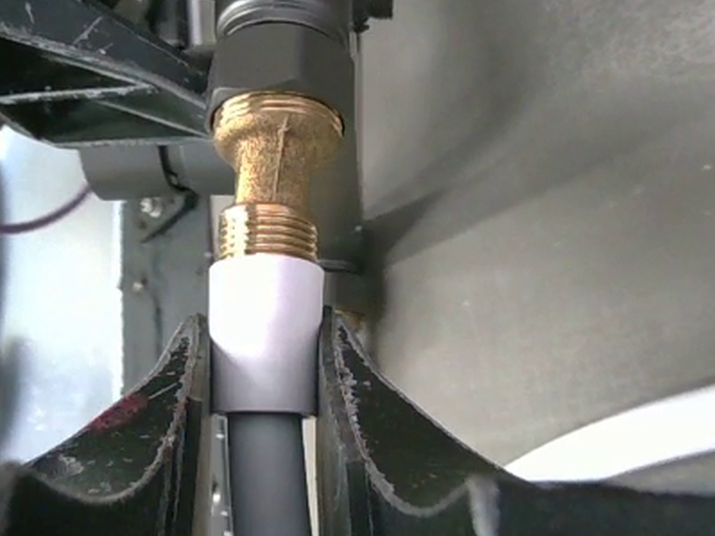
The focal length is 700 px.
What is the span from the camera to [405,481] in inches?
2.80

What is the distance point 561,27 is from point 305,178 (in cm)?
13.8

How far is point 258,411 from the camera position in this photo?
0.12m

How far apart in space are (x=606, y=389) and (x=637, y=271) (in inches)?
1.36

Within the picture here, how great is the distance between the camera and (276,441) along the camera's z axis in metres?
0.12

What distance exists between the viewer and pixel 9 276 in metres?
0.71

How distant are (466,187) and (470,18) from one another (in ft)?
0.21

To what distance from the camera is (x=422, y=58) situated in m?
0.28

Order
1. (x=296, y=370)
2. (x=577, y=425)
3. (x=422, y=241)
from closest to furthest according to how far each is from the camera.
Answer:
(x=296, y=370)
(x=577, y=425)
(x=422, y=241)

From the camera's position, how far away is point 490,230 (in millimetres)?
245

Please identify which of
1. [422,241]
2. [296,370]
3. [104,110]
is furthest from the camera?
[422,241]

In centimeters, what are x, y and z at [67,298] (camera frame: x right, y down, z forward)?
(-23.9, 2.5, 56.0)

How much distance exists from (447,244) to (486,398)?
5.7 centimetres

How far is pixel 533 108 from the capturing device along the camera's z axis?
9.35 inches

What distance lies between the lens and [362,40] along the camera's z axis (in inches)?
12.30

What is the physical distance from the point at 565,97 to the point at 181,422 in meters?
0.18

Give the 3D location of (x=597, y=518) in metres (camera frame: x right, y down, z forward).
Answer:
(0.011, 0.012, 0.035)

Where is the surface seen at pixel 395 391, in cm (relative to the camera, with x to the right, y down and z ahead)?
(0.5, 1.8, 10.3)

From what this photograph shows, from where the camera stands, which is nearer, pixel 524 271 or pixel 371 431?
pixel 371 431

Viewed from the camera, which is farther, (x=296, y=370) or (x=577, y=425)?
(x=577, y=425)

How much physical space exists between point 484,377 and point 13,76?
0.559 feet

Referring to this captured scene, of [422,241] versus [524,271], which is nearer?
[524,271]

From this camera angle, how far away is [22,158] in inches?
28.94
